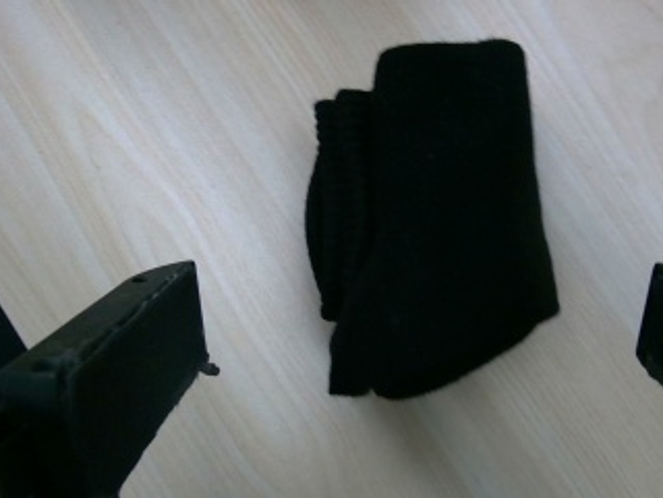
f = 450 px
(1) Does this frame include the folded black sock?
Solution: Yes
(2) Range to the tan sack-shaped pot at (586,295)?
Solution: Not in this picture
